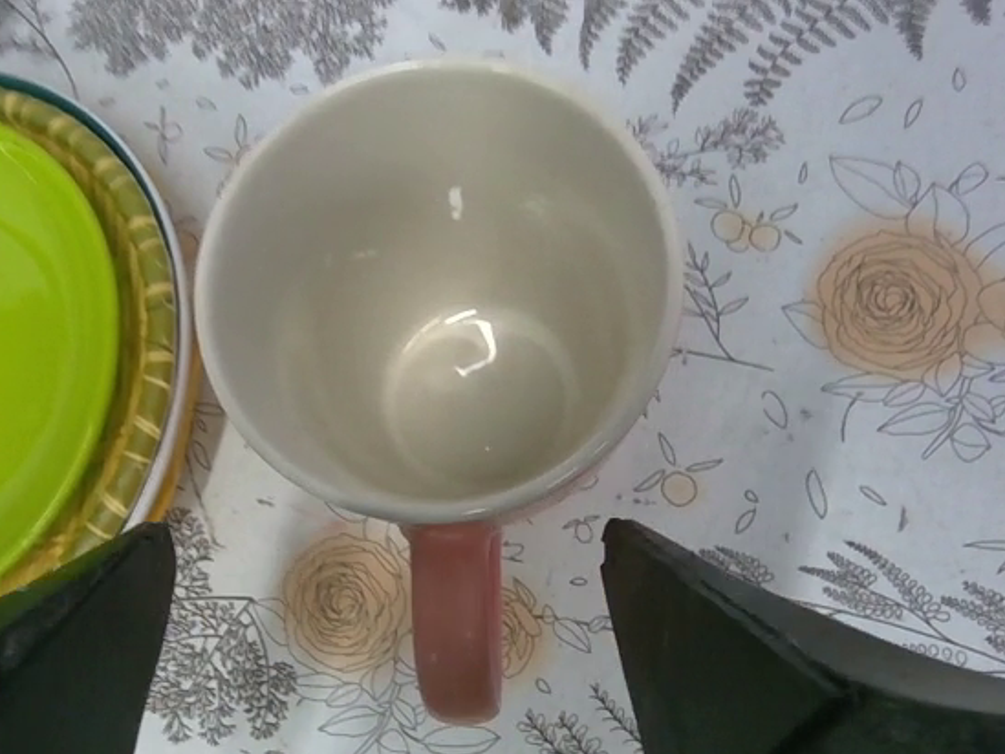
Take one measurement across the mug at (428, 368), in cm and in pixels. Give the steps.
Real size ≈ 7.7 cm
Opposite edges: (199, 255), (605, 455)
Size in pixels = √((605 − 199)² + (455 − 255)²) = 453 px
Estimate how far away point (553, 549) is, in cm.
21.9
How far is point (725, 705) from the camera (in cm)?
9.5
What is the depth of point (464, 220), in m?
0.180
